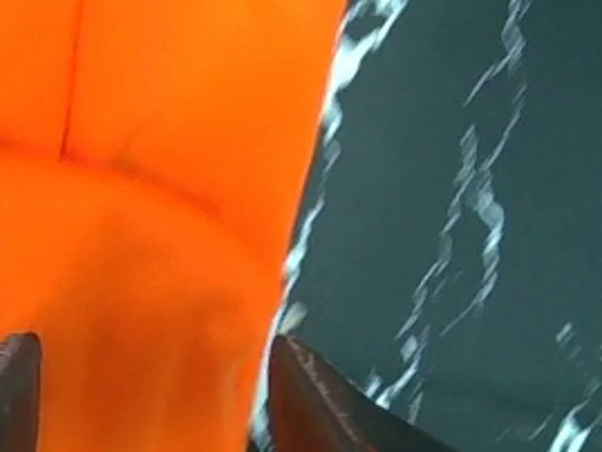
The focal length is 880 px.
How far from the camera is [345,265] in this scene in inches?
8.38

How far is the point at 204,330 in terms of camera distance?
16.6 centimetres

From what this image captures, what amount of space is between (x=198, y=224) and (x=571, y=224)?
114 millimetres

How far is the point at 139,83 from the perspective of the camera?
0.175m

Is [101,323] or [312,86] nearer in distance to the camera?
[101,323]

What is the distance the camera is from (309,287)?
0.209 m

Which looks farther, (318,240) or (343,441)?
(318,240)

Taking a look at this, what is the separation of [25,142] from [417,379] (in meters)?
0.112

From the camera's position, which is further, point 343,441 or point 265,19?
point 265,19

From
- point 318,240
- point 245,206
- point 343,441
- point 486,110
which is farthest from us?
point 486,110

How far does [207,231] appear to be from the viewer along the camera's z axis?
0.170m

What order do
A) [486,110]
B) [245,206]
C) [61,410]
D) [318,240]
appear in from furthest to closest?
[486,110] > [318,240] > [245,206] > [61,410]

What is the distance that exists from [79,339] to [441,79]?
12.1 centimetres

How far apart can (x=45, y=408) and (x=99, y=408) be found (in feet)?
0.033

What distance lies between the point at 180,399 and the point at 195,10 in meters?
0.080

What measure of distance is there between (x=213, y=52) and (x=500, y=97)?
0.085 meters

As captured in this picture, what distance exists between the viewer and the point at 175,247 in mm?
163

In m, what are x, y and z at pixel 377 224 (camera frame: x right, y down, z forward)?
(0.018, 0.000, 0.217)

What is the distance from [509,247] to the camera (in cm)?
23.2

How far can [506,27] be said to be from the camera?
237 millimetres

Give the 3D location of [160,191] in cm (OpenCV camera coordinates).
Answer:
(-2.7, -0.7, 16.8)

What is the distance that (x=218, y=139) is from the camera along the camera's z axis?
185 mm

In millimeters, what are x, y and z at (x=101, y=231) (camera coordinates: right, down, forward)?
(-36, 1, 154)
